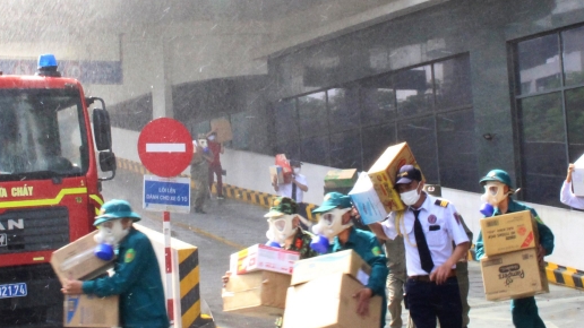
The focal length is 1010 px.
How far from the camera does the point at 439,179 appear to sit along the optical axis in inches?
838

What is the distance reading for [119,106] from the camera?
101ft

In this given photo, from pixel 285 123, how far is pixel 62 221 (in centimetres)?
1824

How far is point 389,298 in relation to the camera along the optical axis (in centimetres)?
1115

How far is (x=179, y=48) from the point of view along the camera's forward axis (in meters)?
27.9

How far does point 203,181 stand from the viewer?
78.2 feet

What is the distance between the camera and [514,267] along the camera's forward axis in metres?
7.91

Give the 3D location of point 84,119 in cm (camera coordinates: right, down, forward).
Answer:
(-191, -41, 921)

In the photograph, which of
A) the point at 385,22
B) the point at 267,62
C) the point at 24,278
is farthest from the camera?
the point at 267,62

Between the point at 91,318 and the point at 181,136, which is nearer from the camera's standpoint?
the point at 91,318

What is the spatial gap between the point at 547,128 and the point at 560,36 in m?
1.60

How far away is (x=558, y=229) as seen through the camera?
1608 centimetres

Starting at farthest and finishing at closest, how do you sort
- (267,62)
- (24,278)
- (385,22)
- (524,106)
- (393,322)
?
(267,62) → (385,22) → (524,106) → (393,322) → (24,278)

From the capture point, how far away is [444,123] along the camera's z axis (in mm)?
20942

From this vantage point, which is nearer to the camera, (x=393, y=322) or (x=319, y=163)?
(x=393, y=322)

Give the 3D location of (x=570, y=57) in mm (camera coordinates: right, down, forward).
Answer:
(4700, -1813, 17630)

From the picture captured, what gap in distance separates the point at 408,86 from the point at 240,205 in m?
5.47

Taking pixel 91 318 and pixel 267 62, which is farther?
pixel 267 62

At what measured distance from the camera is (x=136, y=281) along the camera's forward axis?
607 centimetres

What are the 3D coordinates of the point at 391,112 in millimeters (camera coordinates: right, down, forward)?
(2183, -1145, 22775)

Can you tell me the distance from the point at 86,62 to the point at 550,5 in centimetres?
1445

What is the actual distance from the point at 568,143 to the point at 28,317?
11579mm

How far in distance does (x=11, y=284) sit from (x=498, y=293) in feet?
13.2
